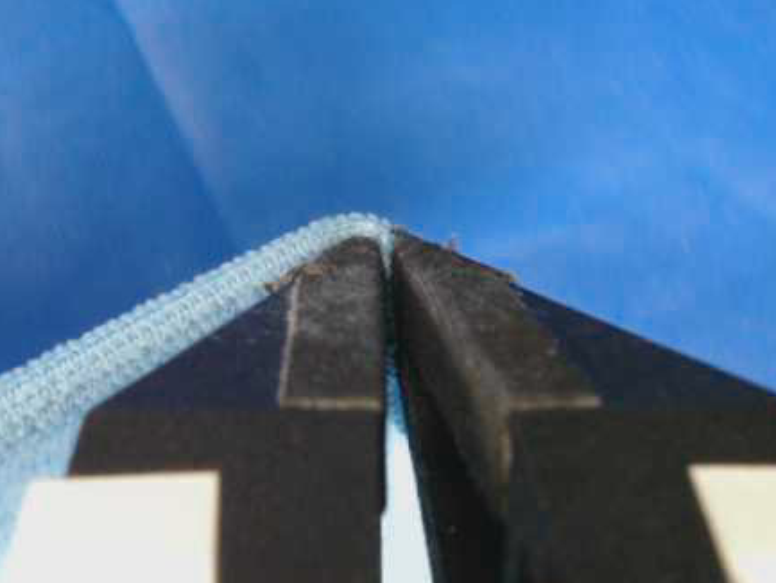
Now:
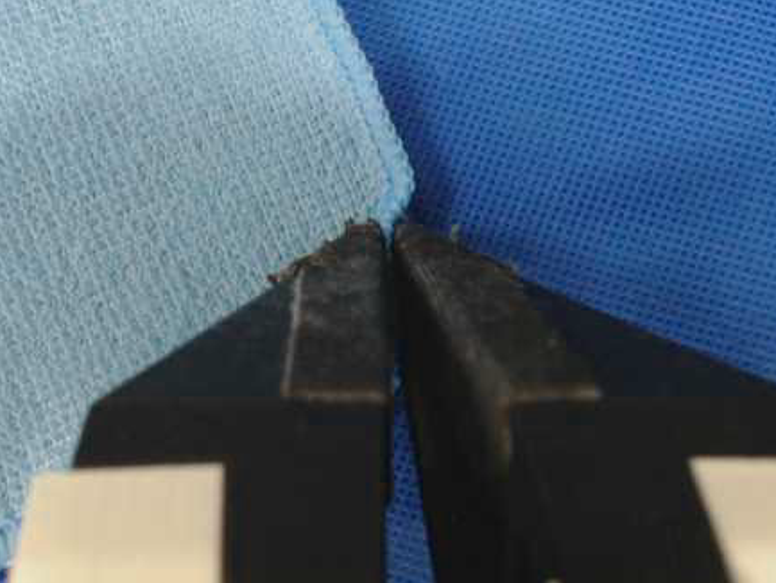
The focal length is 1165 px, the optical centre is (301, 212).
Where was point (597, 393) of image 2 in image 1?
on the gripper
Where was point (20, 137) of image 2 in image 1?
hidden
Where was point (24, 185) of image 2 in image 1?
hidden
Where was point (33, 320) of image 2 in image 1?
out of view
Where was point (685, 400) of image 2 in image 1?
on the gripper
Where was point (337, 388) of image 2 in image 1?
on the gripper
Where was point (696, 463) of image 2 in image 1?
on the gripper
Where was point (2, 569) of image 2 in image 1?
out of view
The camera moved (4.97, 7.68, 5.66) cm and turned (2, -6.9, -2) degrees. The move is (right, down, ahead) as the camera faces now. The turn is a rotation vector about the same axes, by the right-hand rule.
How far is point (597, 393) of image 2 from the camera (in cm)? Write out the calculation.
Same point in image 1: it moves with the camera, so can't triangulate
Depth by eye ≈ 9.1 cm
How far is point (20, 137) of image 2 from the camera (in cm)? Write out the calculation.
Same point in image 1: hidden, so can't triangulate
Depth by eye ≈ 15.8 cm
